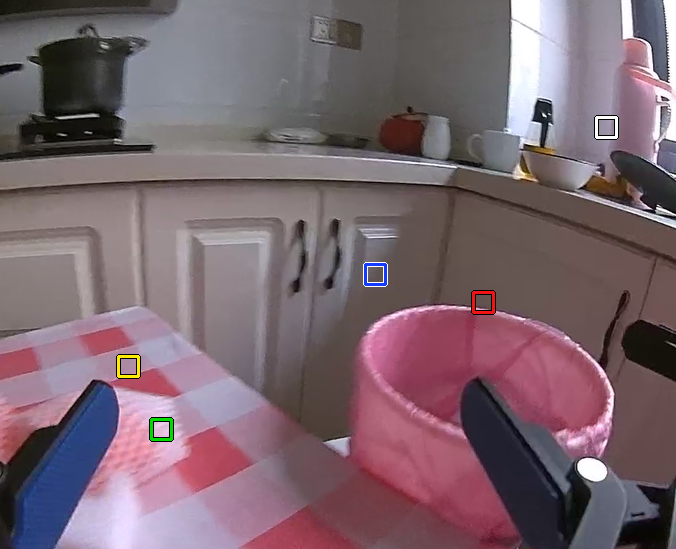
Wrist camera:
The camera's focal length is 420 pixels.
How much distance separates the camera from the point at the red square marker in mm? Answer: Roughly 780 millimeters from the viewpoint.
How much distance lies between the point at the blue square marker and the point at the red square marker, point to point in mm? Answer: ~221 millimeters
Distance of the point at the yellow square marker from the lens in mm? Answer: Estimated at 387 millimeters.
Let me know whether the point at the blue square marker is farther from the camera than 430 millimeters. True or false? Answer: true
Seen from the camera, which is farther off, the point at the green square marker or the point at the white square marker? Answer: The point at the white square marker is the more distant one.
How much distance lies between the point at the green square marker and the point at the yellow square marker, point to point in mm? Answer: approx 169 millimeters
